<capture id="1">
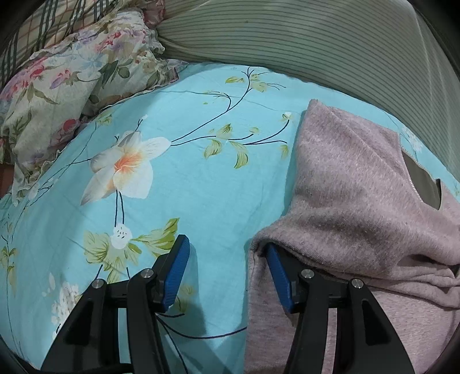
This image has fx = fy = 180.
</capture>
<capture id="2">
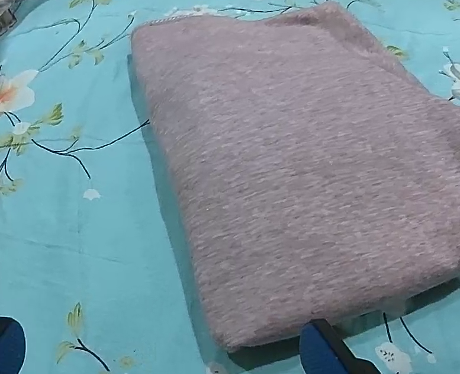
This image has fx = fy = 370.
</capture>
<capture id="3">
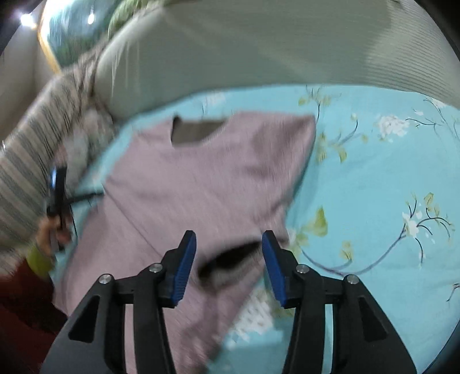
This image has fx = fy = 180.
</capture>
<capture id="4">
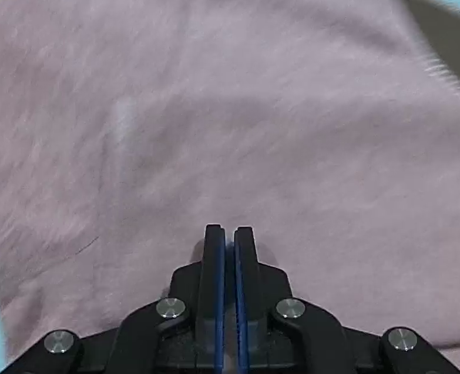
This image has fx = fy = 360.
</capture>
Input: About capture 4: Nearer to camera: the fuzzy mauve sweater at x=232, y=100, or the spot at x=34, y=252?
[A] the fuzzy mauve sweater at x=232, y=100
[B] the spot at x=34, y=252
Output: [B]
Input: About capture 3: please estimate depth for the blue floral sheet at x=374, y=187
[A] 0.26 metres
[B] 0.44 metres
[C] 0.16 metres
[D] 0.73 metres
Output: [C]
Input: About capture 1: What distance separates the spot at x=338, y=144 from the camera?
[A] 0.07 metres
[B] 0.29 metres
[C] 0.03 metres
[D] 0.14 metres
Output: [D]
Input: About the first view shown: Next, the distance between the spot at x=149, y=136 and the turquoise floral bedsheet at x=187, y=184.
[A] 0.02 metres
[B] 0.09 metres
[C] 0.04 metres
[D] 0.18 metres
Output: [B]
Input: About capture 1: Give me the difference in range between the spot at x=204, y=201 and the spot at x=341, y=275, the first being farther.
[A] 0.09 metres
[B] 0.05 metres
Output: [B]
